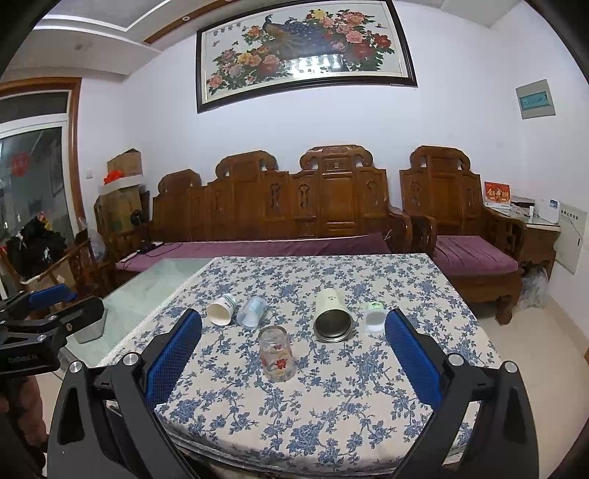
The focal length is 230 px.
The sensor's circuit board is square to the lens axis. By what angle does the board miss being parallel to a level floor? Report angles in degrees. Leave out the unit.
72
